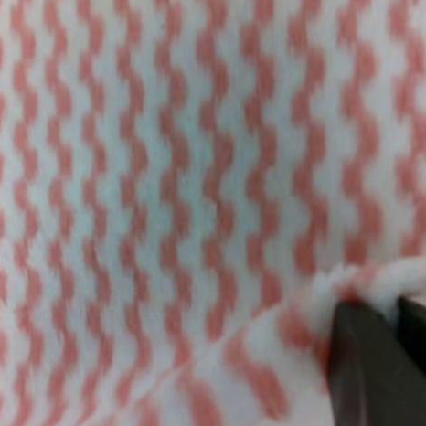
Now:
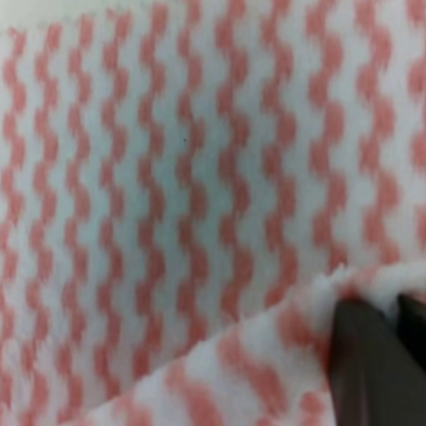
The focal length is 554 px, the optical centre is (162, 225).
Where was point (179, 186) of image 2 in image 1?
[159, 77]
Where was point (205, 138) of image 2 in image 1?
[183, 25]
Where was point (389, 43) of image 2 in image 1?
out of view
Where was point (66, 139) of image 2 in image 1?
[44, 36]
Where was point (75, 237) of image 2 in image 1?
[58, 135]
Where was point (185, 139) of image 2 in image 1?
[163, 27]
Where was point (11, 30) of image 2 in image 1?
out of view
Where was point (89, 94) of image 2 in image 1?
out of view
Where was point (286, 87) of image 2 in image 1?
out of view
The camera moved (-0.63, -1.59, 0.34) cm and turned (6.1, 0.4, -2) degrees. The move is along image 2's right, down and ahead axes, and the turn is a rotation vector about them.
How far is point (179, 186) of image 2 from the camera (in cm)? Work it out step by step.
Same point in image 1: (159, 77)
Lens distortion: small
With the camera's turn undone = (159, 77) rotated by (-6.1, -0.4, 2) degrees = (159, 139)
Shift in y = 139 - 186 = -47 px
Pixels from centre = 139 - 225 = -86 px
Depth = (focal length * move down - pixels from centre * move ahead) / shift = (554 * (-1.59) - (-86) * 0.34) / (-47) = (-880.86 - (-29.24)) / (-47) = -851.62 / (-47) = 18.1 cm
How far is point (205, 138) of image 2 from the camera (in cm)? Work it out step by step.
Same point in image 1: (183, 25)
Lens distortion: small
With the camera's turn undone = (183, 25) rotated by (-6.1, -0.4, 2) degrees = (184, 90)
Shift in y = 90 - 138 = -48 px
Pixels from centre = 90 - 225 = -135 px
Depth = (focal length * move down - pixels from centre * move ahead) / shift = (554 * (-1.59) - (-135) * 0.34) / (-48) = (-880.86 - (-45.9)) / (-48) = -834.96 / (-48) = 17.4 cm
